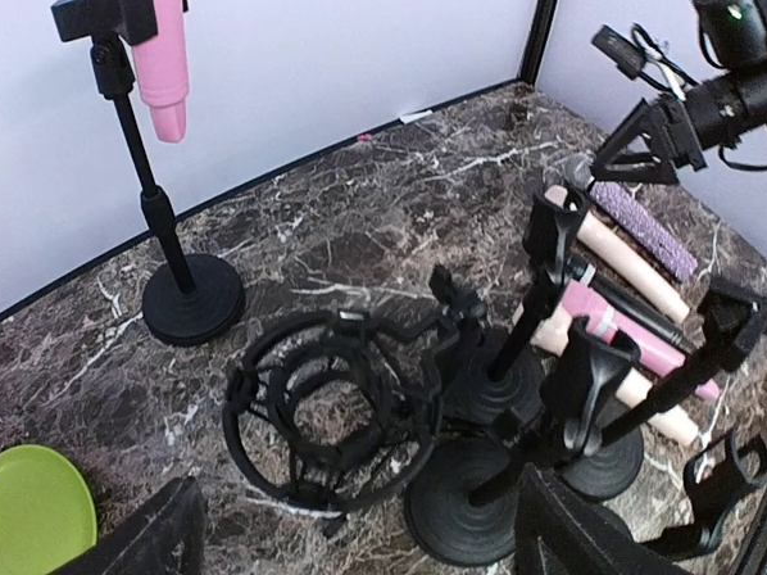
The fingertips would draw even with the microphone at <159, 58> after a forward move of 18.0 cm.
The horizontal and vertical correction to target the green plate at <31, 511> is 28.7 cm left and 22.4 cm down.
The gripper is lined up with the microphone at <159, 58> once it moves 11.1 cm left and 10.9 cm up.
For alignment with the stand at <194, 293>, the direction of travel is left.
